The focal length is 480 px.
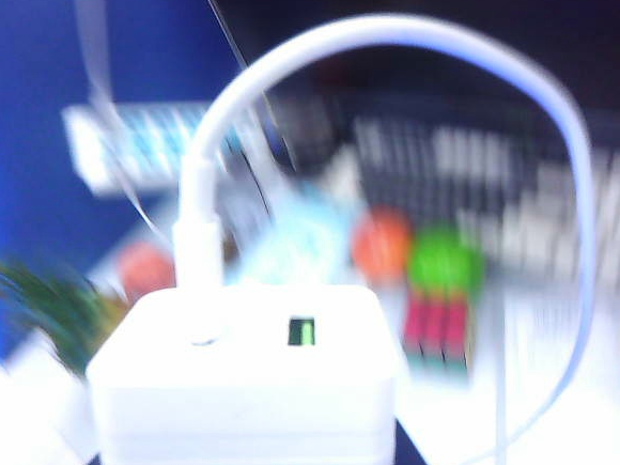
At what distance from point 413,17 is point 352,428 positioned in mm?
366

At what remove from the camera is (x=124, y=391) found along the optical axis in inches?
3.39

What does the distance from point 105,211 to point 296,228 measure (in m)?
0.306

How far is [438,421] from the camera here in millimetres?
455

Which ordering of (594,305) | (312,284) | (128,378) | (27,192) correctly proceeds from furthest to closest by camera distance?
1. (27,192)
2. (312,284)
3. (594,305)
4. (128,378)

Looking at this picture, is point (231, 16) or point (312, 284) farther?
point (312, 284)

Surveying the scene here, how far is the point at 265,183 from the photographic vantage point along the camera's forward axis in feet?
2.472

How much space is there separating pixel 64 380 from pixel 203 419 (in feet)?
2.096

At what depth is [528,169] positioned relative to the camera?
0.547 meters

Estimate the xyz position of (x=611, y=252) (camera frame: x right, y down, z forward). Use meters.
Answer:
(0.286, 0.019, 0.463)

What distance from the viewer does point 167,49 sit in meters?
0.724

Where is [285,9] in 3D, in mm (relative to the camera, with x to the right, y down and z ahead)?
(-22, -206, 446)

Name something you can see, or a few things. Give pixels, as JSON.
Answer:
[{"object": "Type-C charging cable", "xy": [390, 42]}]

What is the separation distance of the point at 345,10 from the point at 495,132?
0.168m

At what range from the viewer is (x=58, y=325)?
49.7cm

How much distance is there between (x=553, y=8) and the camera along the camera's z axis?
32.0 cm

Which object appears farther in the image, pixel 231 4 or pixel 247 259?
pixel 247 259

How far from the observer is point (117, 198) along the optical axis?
0.732 metres
